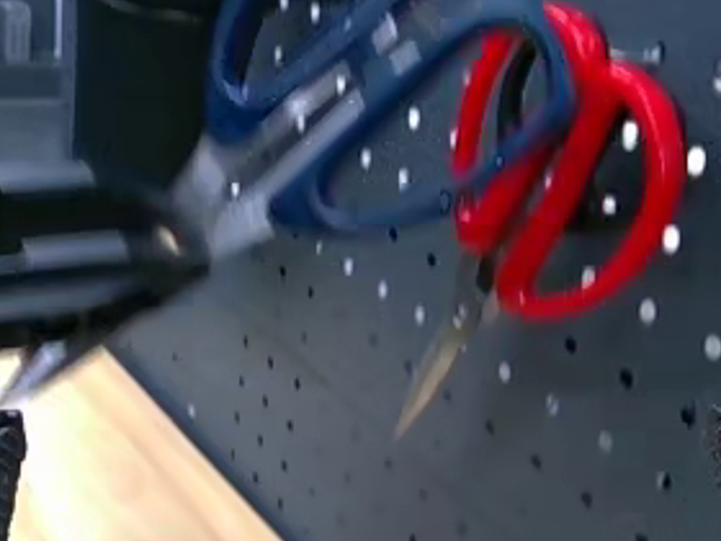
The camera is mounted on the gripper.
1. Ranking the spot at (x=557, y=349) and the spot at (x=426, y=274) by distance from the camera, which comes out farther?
spot at (x=426, y=274)
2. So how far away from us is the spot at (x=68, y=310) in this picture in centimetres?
26.0
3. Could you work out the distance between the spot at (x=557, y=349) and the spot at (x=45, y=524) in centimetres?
28.4
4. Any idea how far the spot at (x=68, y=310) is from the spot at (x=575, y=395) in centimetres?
17.1
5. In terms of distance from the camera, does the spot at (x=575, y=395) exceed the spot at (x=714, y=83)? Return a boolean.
true
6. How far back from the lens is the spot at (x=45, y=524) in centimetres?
49.1
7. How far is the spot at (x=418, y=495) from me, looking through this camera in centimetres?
42.7
